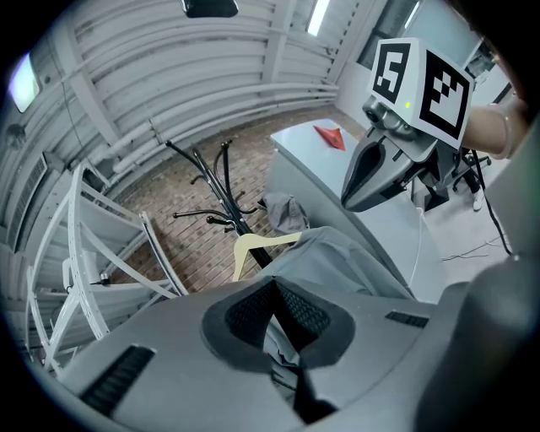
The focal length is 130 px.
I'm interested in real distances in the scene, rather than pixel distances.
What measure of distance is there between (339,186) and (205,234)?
2.910 ft

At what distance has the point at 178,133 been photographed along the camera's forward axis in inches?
35.66

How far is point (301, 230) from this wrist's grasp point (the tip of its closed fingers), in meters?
0.30

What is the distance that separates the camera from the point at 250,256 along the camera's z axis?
87.7cm

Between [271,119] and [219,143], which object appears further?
[271,119]

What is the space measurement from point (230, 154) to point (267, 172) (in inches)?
16.44

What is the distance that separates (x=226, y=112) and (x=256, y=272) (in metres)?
1.55

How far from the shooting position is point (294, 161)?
453mm

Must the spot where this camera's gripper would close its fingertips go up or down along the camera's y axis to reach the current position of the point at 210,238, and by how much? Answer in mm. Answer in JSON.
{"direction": "down", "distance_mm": 120}

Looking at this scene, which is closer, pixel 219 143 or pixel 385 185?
pixel 385 185

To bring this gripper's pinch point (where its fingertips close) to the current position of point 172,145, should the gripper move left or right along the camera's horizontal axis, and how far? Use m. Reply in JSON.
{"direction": "left", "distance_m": 0.353}

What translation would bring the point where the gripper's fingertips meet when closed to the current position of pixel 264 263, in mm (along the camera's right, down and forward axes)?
(-33, 113, 303)

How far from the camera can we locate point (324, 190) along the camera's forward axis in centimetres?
42.5

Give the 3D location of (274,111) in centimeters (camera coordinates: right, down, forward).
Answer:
(4.0, -151.1, 157.4)

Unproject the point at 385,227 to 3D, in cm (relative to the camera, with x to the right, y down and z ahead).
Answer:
(42.9, 4.9, 38.8)

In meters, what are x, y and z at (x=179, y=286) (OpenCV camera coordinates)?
(-0.575, 0.449, 0.627)

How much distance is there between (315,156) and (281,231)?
314 mm

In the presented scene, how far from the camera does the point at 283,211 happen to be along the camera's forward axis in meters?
0.39

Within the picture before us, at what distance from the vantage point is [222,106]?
103.3 cm

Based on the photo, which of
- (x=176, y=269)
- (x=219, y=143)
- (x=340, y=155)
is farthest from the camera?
(x=219, y=143)

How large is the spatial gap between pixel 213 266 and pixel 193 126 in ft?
4.15

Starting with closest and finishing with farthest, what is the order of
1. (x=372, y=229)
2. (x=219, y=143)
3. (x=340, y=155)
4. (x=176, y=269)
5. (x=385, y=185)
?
1. (x=385, y=185)
2. (x=372, y=229)
3. (x=340, y=155)
4. (x=176, y=269)
5. (x=219, y=143)

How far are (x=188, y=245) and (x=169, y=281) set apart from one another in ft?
0.93

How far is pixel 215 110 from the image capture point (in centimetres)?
101.0

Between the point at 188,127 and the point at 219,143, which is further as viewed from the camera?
the point at 219,143

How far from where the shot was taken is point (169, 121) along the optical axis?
0.77 meters

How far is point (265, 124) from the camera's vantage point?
4.806 ft
